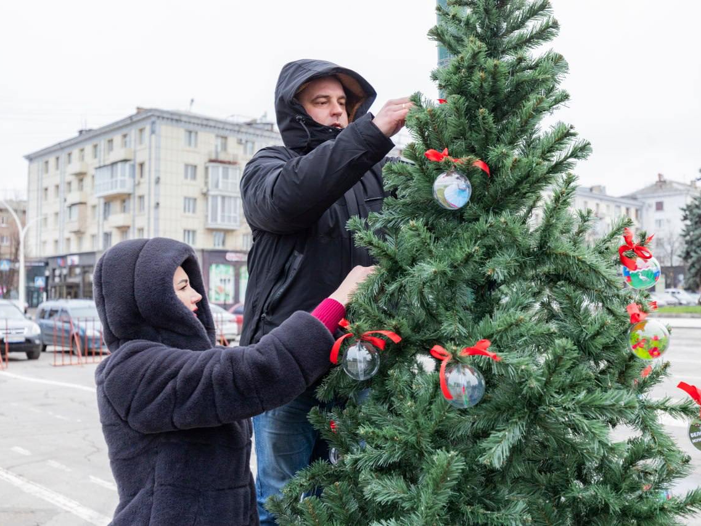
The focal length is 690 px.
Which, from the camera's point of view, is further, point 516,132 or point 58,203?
point 58,203

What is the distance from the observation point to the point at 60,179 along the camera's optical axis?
54.3 metres

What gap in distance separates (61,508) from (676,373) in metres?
9.54

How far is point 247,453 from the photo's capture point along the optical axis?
209cm

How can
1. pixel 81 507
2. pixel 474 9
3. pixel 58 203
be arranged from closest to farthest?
pixel 474 9 → pixel 81 507 → pixel 58 203

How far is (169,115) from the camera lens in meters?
44.6

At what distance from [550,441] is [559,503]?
0.57ft

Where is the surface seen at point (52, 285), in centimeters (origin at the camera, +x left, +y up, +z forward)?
(2318, -173, 5352)

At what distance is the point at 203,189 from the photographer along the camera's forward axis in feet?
151

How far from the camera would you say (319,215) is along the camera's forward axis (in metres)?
1.99

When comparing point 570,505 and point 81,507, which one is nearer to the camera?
point 570,505

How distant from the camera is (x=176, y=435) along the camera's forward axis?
6.27ft

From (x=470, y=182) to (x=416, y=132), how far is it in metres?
0.20

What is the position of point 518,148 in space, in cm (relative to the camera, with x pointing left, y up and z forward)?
(-42, 28, 172)

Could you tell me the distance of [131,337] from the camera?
1923mm

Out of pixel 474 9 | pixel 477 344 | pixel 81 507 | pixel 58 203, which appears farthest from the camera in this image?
pixel 58 203

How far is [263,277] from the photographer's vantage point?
7.23 feet

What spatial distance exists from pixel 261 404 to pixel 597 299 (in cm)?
90

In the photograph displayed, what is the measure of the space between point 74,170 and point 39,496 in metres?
51.0

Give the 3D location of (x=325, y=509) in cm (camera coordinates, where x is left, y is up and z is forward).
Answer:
(6, -62, 173)

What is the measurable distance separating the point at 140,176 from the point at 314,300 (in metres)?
46.8

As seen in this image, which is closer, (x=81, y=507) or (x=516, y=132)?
(x=516, y=132)

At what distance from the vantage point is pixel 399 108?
1.85 meters
